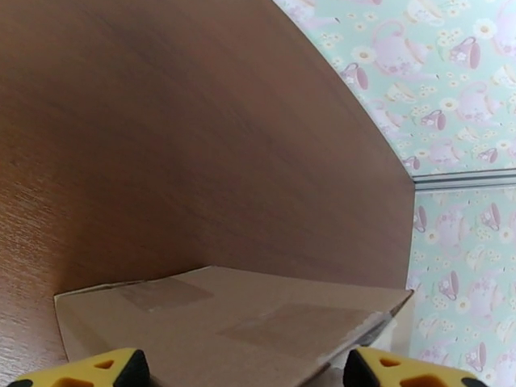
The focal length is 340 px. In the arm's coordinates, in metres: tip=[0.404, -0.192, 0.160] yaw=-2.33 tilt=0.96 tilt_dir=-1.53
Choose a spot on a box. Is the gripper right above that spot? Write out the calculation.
Box: pixel (245, 347)
Where the gripper would land: (134, 316)
Error right in the image ≈ 0.017 m
Error up in the image ≈ -0.003 m
Image right, in the arm's axes = (cos(yaw), sin(yaw)) = (cos(-2.33), sin(-2.33)) = (-0.688, -0.725)
Image up, in the arm's axes = (-sin(yaw), cos(yaw)) = (0.725, -0.688)
Move = error right * image right + error up * image up = 0.017 * (-0.688, -0.725) + (-0.003) * (0.725, -0.688) = (-0.014, -0.010) m
New position = tip + move = (0.404, -0.192) + (-0.014, -0.010) = (0.390, -0.202) m
Distance to move = sqrt((-0.014)^2 + (-0.010)^2) = 0.017 m
Lined up (within 0.02 m)? 0.017 < 0.02, so yes
